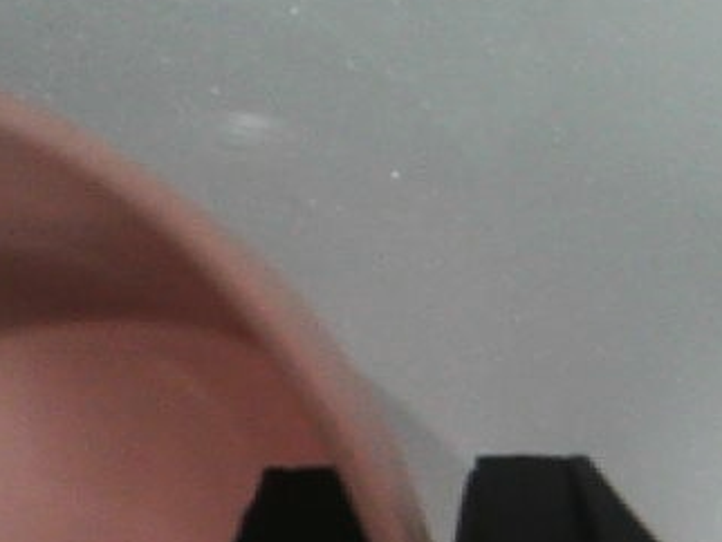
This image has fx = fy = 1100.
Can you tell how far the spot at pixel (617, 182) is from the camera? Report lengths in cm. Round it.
About 16 centimetres.
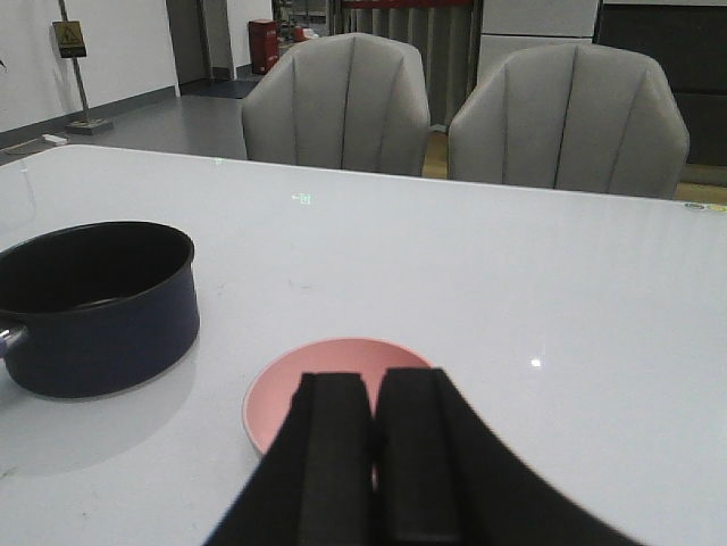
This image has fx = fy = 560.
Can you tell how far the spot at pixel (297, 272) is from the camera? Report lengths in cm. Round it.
About 64 centimetres.
